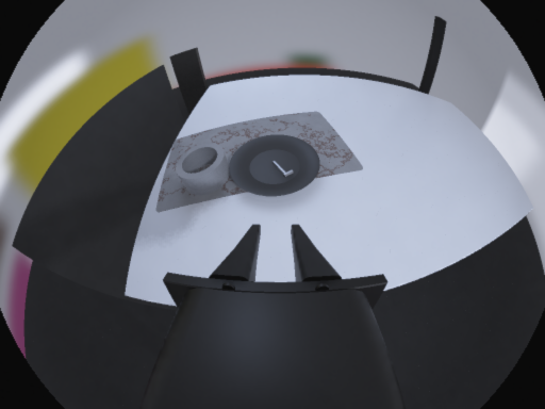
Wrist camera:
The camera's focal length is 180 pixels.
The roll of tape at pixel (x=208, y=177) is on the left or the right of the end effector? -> left
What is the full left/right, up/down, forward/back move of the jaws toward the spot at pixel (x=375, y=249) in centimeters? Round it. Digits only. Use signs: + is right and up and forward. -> (16, -10, 10)
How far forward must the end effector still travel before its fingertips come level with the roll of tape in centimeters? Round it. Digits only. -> 19
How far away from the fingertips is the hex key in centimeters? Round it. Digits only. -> 23
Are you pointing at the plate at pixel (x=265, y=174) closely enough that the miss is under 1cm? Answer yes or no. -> no
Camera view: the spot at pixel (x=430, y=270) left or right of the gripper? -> right
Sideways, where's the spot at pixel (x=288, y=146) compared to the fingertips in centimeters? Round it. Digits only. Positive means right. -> 3
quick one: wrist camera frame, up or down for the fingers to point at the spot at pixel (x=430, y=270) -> down
